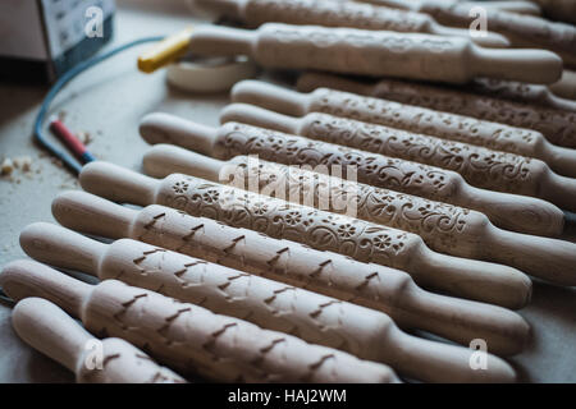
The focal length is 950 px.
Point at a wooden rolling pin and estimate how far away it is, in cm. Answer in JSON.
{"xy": [259, 300], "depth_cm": 75.1}
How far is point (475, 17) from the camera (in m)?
1.10
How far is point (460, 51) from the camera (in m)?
0.99
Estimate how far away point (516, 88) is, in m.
1.02
